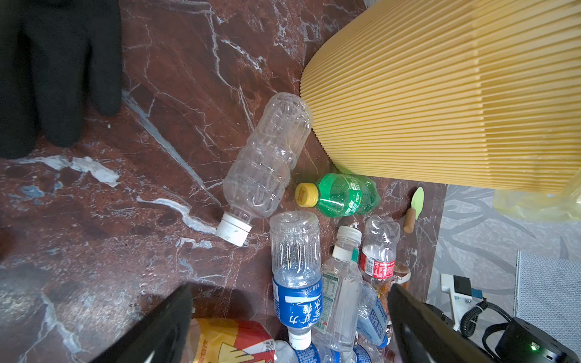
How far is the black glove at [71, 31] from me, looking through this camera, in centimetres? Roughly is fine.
about 14 cm
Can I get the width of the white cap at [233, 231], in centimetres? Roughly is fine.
about 3 cm
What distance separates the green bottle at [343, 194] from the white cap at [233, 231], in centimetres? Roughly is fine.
about 16 cm
